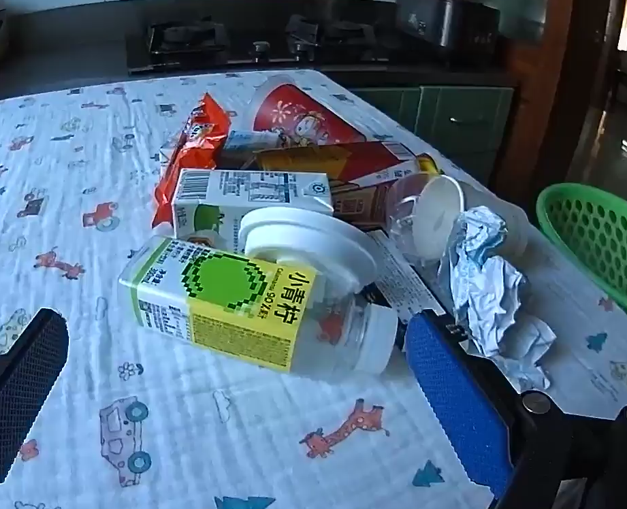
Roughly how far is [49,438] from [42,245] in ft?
0.602

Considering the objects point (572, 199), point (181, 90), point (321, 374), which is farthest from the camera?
point (181, 90)

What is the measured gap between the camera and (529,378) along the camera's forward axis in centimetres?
25.4

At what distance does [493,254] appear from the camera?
0.831 feet

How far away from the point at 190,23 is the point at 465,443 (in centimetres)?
111.9

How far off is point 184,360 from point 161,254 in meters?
0.067

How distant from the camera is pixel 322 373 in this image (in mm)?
250

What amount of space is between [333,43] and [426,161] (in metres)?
0.855

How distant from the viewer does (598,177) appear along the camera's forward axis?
241.7 cm

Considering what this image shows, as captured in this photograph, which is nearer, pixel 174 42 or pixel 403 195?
pixel 403 195

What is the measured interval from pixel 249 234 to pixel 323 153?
0.375ft

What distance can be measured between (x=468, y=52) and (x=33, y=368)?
1.238 meters

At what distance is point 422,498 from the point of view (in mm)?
191

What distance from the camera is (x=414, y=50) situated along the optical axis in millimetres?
1124

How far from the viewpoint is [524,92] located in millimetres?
1143

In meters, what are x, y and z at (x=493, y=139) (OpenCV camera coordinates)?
(0.582, -0.339, 1.213)

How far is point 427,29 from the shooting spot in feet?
3.410

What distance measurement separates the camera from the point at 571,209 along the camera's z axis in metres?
0.547

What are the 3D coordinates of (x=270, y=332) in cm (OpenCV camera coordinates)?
(-2.2, 4.2, 22.2)

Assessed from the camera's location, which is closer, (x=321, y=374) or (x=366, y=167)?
(x=321, y=374)

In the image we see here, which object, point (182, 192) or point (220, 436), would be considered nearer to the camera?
point (220, 436)

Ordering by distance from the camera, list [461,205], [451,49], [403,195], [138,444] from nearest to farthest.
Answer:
1. [138,444]
2. [461,205]
3. [403,195]
4. [451,49]

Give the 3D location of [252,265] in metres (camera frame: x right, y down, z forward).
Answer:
(-0.037, 0.006, 0.252)
